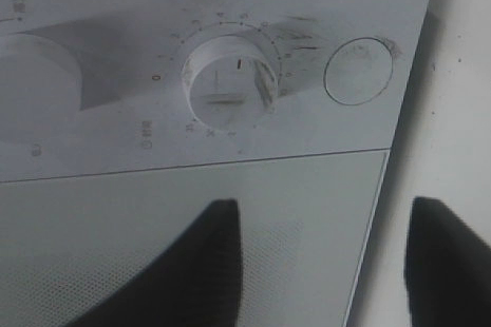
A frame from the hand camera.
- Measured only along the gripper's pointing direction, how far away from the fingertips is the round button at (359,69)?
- 13.5 cm or so.
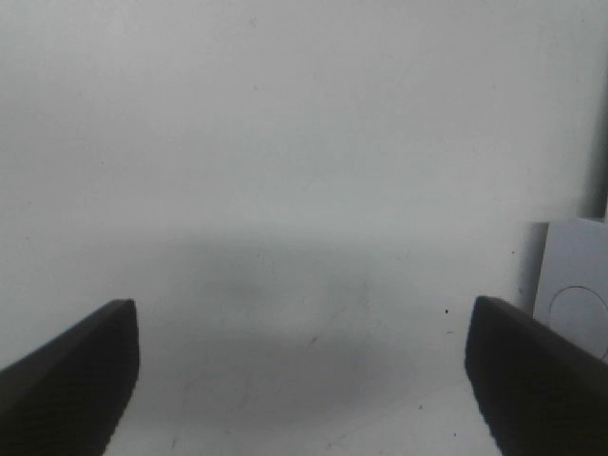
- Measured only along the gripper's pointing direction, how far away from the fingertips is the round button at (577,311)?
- 9.1 cm or so.
